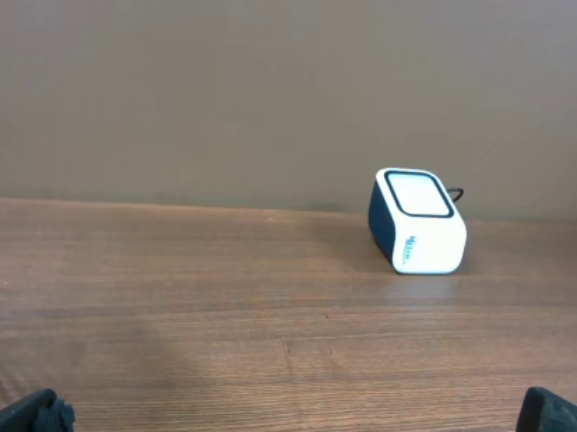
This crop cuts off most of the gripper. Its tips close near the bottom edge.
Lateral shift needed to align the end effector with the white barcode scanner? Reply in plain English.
For the fingers to line up with the white barcode scanner, the hand should shift 14.0 cm right.

